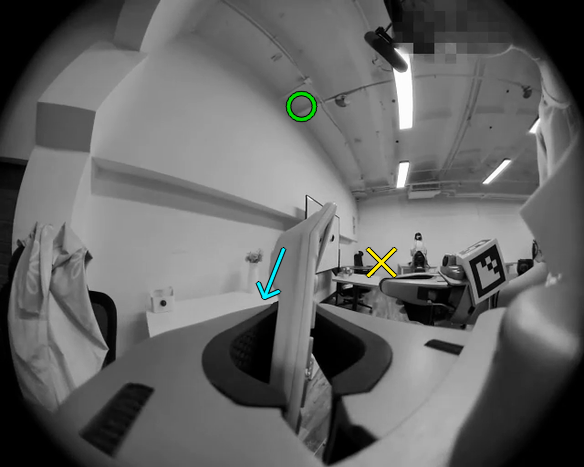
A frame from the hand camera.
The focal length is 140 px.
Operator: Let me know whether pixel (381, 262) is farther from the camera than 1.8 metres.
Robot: yes
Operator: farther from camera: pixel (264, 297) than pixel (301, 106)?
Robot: no
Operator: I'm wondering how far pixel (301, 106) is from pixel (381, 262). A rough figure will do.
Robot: It's about 5.1 metres.
